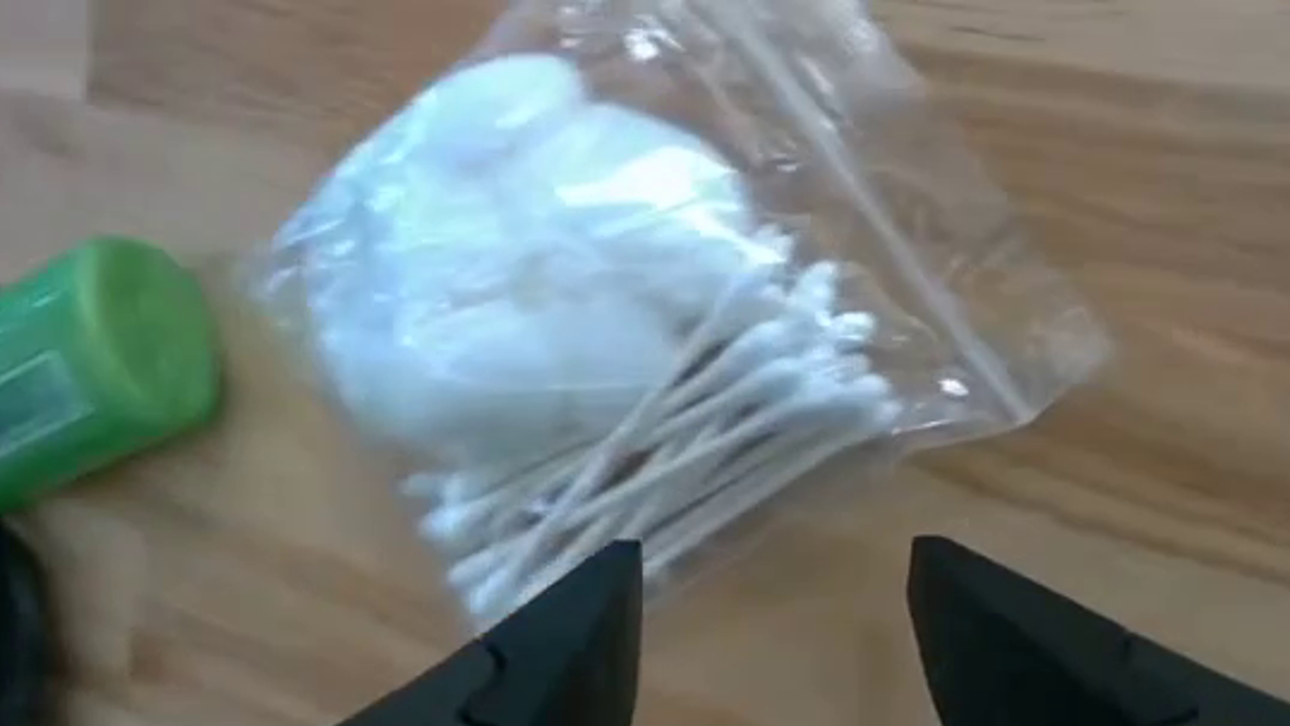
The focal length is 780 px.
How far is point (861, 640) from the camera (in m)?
0.13
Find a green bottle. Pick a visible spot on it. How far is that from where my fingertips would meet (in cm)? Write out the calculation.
Where the fingertips would meet: pixel (792, 564), depth ≈ 10.9 cm
Green bottle: pixel (53, 382), depth ≈ 14.4 cm
Ahead = object depth − fingertip depth = 14.4 − 10.9 = 3.5 cm
Right of the fingertips ≈ -13.4 cm
Down from the fingertips ≈ -2.8 cm
Total distance = √(ahead² + right² + down²) = √(3.5² + (-13.4)² + (-2.8)²) = 14.1 cm
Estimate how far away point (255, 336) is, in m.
0.16
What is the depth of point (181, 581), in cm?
17.4
